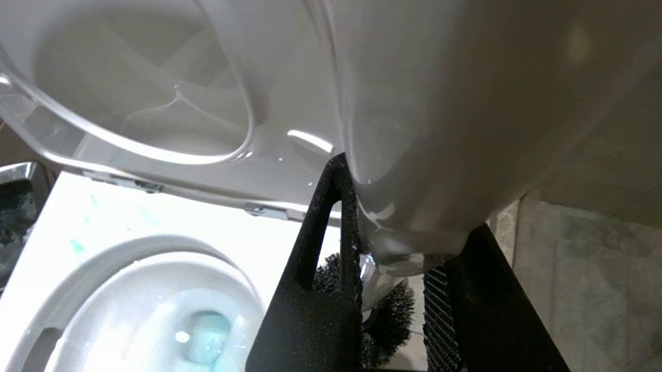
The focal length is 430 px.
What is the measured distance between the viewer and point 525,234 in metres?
0.914

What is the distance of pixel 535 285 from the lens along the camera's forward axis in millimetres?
886

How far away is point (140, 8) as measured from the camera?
0.310 meters

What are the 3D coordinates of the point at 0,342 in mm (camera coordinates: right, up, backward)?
(-379, -180, -506)

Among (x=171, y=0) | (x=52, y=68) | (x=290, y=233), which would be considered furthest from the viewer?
(x=290, y=233)

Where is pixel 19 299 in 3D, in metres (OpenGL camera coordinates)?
(-0.372, -0.136, -0.527)

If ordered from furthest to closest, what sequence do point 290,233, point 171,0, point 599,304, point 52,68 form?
point 599,304
point 290,233
point 52,68
point 171,0

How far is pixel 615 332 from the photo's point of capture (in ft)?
2.770

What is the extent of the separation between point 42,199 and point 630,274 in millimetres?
1136

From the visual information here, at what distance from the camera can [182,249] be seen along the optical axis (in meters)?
0.598

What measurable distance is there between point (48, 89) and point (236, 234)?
25.0 cm

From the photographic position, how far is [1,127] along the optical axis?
0.826m

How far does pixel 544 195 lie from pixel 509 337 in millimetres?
978

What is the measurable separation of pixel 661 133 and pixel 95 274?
87.5cm

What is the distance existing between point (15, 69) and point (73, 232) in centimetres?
23.4

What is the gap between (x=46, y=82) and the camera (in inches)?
16.08

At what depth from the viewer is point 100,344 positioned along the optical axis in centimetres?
60.7

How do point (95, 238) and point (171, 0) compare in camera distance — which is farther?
point (95, 238)

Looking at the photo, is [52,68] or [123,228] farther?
[123,228]

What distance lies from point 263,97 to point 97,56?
15.5 cm

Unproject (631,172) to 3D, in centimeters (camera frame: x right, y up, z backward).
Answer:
(56.7, 2.6, -79.5)

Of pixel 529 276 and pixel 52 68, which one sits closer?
pixel 52 68

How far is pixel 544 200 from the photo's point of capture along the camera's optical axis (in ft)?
3.127
